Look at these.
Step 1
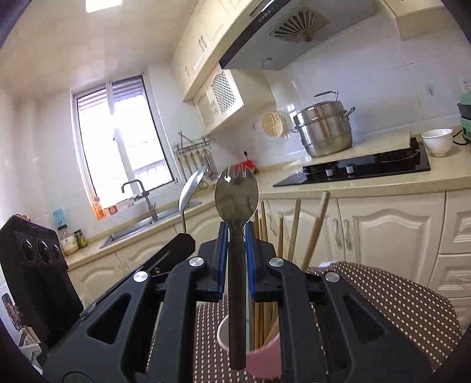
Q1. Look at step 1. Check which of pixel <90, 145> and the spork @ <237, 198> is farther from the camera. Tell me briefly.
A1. Pixel <90, 145> is more distant.

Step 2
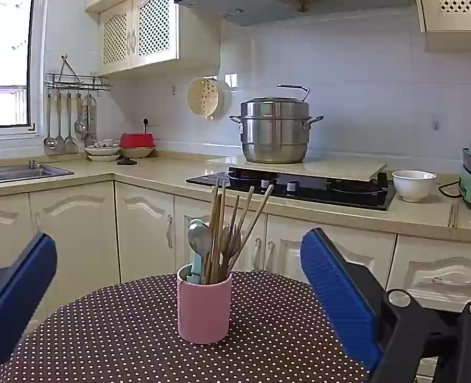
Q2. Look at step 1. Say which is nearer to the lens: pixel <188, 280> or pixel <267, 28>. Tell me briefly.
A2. Pixel <188, 280>, it seems.

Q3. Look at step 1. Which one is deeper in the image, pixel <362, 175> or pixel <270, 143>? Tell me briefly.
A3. The more distant is pixel <270, 143>.

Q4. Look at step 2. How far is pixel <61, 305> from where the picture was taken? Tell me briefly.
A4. About 1.264 m from the camera.

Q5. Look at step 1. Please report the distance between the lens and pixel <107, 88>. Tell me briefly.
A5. Roughly 1.307 m from the viewpoint.

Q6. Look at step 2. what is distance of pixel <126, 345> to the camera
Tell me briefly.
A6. 0.445 m, roughly.

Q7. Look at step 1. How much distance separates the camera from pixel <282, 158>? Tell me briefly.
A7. About 1.431 m.

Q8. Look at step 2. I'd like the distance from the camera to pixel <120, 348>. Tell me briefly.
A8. Pixel <120, 348> sits about 0.437 m away.

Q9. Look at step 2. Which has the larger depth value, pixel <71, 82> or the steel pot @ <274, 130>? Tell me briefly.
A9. Pixel <71, 82> is more distant.

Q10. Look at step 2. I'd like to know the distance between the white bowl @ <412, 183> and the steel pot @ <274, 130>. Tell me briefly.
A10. ~0.516 m

